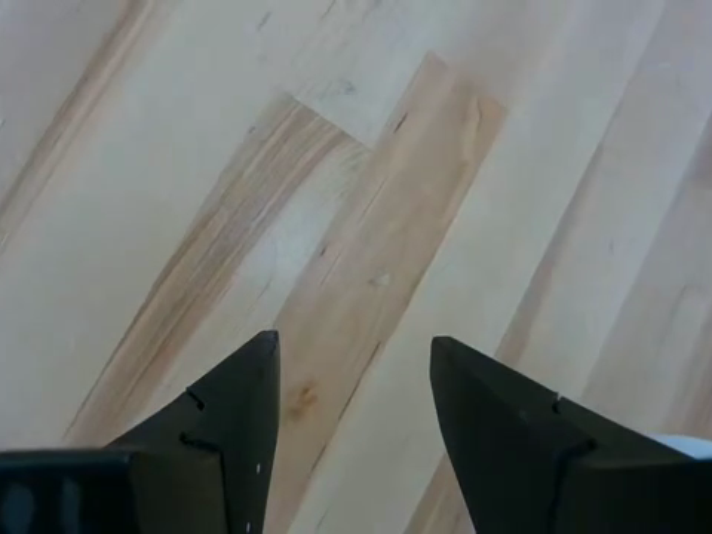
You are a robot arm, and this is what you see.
From the camera, how far is the point at (411, 129) in centimeters? 21.6 centimeters
I want to know how far the point at (43, 206) is from the camera. (Unit: centimeters) 15.8 centimeters
What is the distance between the camera and the point at (637, 244) in centimeters? 25.7 centimeters
What's the camera depth reading for the point at (276, 215) in centimeters? 19.0 centimeters
Tell me the distance from the viewpoint to the point at (638, 209). (Unit: centimeters) 25.7 centimeters
